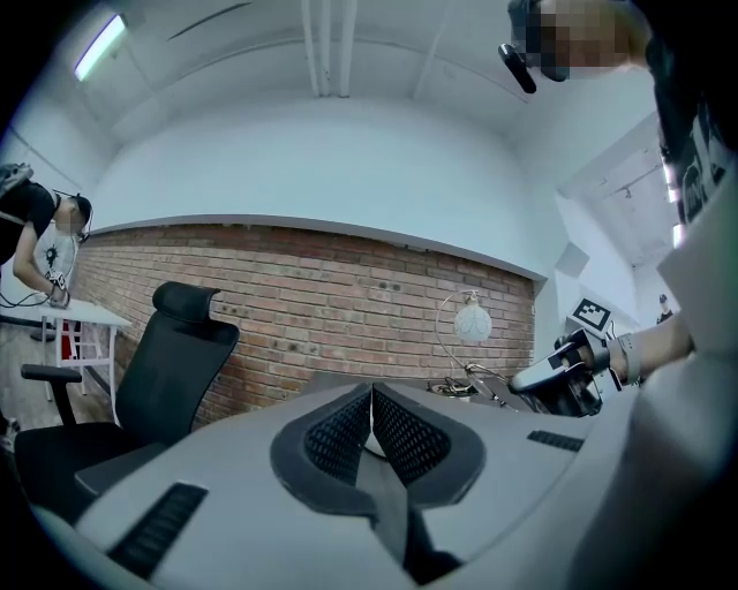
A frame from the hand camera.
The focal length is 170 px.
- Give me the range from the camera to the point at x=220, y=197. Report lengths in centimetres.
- 73.0 centimetres.
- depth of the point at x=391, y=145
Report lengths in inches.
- 35.3 inches.
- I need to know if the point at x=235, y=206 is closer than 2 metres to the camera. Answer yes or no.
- Yes.
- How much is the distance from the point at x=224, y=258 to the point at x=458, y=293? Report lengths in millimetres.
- 1338 millimetres.
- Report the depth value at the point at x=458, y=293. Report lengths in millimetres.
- 913 millimetres.
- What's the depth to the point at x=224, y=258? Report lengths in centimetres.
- 80.7 centimetres.
